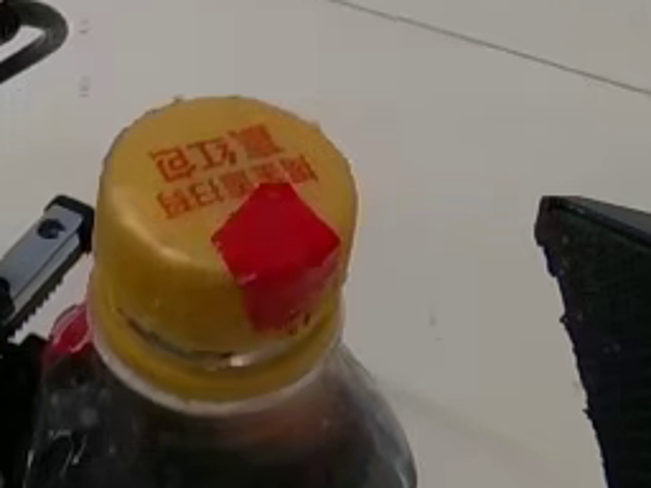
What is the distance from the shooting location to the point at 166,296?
103 millimetres

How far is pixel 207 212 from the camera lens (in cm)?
10.4

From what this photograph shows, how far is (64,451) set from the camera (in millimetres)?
133

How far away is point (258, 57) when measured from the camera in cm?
42.7

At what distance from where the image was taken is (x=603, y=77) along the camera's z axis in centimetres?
39.6

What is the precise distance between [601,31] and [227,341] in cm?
34.6

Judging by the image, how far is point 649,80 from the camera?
15.45 inches

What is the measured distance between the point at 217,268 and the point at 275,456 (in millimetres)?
35

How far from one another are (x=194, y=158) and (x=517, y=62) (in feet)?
1.04

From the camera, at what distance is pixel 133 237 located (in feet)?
0.34

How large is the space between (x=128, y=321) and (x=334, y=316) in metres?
0.02

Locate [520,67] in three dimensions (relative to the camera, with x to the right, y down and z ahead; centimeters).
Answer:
(7.4, -6.9, 40.5)

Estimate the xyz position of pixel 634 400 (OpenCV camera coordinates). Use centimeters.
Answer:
(2.6, 1.3, 9.4)

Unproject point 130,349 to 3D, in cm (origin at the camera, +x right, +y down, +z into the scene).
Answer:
(-2.2, 1.2, 11.2)

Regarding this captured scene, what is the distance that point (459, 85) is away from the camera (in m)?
0.40

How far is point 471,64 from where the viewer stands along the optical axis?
40.9cm
